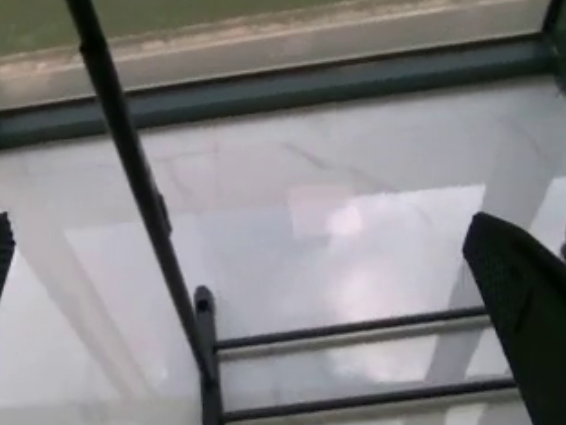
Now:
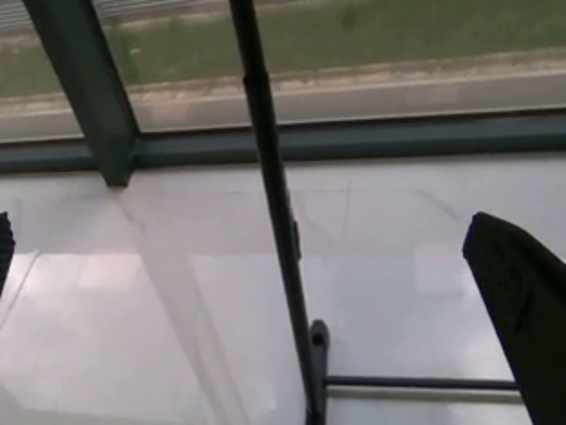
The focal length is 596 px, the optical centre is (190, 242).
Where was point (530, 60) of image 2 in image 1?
[373, 7]
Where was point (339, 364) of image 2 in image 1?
[226, 327]
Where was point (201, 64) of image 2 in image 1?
[58, 30]
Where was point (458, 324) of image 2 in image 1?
[334, 269]
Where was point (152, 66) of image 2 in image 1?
[6, 35]
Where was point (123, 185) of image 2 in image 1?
out of view
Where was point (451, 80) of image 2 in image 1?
[303, 31]
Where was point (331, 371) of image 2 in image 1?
[220, 335]
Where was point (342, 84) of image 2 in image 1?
[199, 42]
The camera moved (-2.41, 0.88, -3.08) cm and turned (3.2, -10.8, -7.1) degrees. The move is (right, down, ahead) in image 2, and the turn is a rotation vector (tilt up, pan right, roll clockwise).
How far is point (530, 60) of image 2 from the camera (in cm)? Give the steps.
Same point in image 1: (373, 7)
Lens distortion: small
Without the rotation = (373, 7) rotated by (-3.2, 10.8, 7.1) degrees = (528, 60)
Shift in x = 528 - 530 = -2 px, too small to triangulate
Depth ~ 118.4 cm
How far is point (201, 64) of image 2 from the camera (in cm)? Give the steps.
Same point in image 1: (58, 30)
Lens distortion: small
Without the rotation = (58, 30) rotated by (-3.2, 10.8, 7.1) degrees = (197, 63)
Shift in x = 197 - 201 = -4 px, too small to triangulate
Depth ~ 127.9 cm
